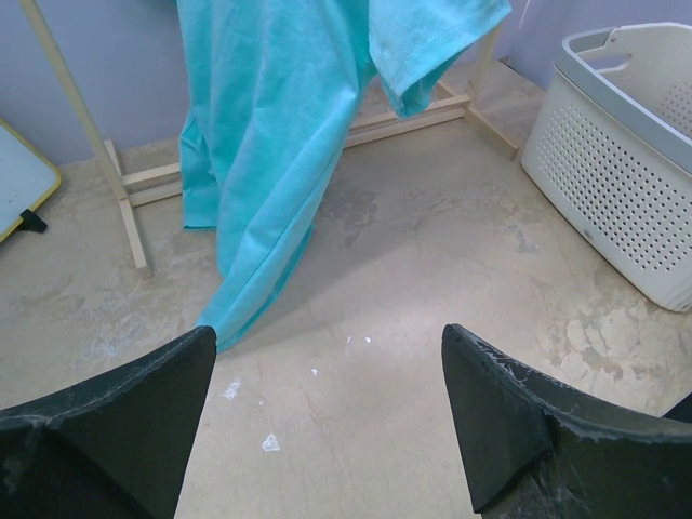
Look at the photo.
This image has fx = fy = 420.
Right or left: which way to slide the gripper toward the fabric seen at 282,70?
For the fabric seen at 282,70, it's left.

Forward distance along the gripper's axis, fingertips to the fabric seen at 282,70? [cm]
It's 29.6 centimetres.

